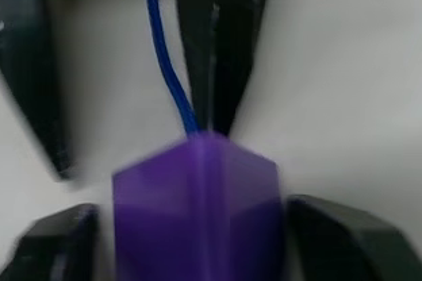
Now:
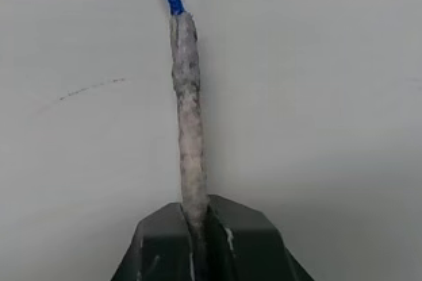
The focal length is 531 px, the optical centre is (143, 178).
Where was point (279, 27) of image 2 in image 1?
[342, 121]
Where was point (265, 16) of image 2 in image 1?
[328, 110]
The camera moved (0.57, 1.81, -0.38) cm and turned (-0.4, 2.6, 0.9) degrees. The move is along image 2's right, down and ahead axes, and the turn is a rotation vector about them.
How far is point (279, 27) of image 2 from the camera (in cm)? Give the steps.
Match in image 1: (342, 121)
Lens distortion: small
With the camera's turn undone = (342, 121) rotated by (0.4, -2.6, -0.9) degrees = (314, 115)
Shift in y = 115 - 27 = 88 px
Pixels from centre = 115 - 178 = -63 px
Depth = (focal length · move down - pixels from centre · move ahead) / shift = (531 · 1.81 - (-63) · (-0.38)) / 88 = (961.11 - 23.94) / 88 = 937.17 / 88 = 10.6 cm
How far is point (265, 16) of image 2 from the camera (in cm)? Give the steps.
Match in image 1: (328, 110)
Lens distortion: small
With the camera's turn undone = (328, 110) rotated by (0.4, -2.6, -0.9) degrees = (300, 105)
Shift in y = 105 - 16 = 89 px
Pixels from centre = 105 - 178 = -73 px
Depth = (focal length · move down - pixels from centre · move ahead) / shift = (531 · 1.81 - (-73) · (-0.38)) / 89 = (961.11 - 27.74) / 89 = 933.37 / 89 = 10.5 cm
